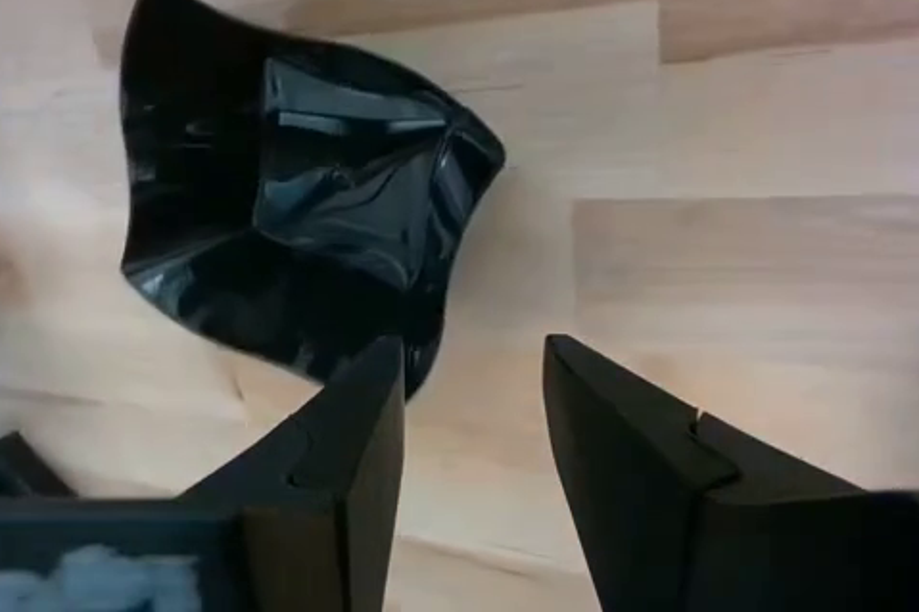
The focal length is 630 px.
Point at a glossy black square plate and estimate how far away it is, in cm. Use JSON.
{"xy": [298, 190], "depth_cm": 15.7}
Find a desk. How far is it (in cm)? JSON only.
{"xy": [816, 286], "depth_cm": 14.2}
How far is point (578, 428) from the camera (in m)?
0.09
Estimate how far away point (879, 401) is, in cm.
14.9
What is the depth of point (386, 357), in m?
0.10
